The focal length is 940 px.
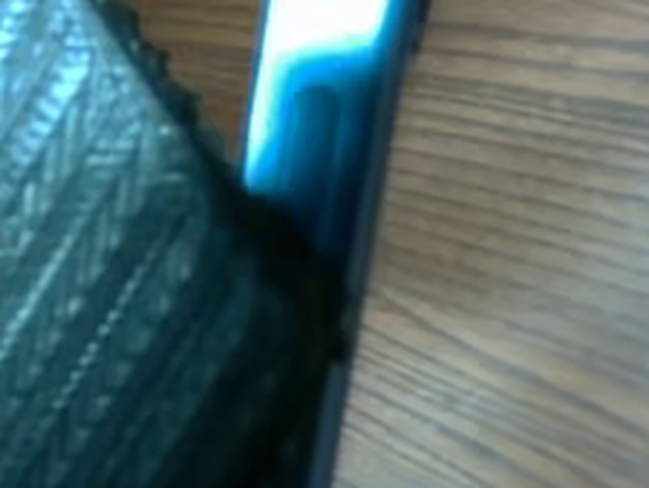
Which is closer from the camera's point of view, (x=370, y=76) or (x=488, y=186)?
(x=370, y=76)

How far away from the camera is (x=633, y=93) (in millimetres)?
347

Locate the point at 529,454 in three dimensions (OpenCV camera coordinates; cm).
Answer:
(7.1, 7.5, 34.0)

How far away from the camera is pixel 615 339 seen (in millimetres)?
338

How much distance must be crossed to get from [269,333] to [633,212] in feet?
1.04

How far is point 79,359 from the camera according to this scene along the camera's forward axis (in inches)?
1.60

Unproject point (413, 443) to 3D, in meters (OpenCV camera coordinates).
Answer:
(0.032, 0.074, 0.350)

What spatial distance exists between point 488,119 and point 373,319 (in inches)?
3.35

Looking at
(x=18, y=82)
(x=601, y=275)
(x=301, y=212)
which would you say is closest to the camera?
(x=18, y=82)

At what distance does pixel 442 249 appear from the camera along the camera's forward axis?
357 mm

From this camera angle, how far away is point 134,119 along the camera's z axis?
0.133 ft

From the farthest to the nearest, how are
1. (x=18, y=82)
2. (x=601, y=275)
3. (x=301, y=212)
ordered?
1. (x=601, y=275)
2. (x=301, y=212)
3. (x=18, y=82)

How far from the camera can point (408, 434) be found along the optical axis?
0.35 meters

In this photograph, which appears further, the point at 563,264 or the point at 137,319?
the point at 563,264

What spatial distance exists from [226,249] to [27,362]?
0.033 ft

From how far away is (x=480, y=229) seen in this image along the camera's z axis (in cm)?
35.4

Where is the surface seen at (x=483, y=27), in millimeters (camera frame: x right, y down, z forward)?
(58, -80, 364)

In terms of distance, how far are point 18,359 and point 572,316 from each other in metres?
0.32

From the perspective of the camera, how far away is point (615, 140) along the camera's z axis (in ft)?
1.14

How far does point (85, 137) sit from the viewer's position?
0.04 m

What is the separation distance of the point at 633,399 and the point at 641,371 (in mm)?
10

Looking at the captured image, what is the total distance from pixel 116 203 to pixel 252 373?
10mm
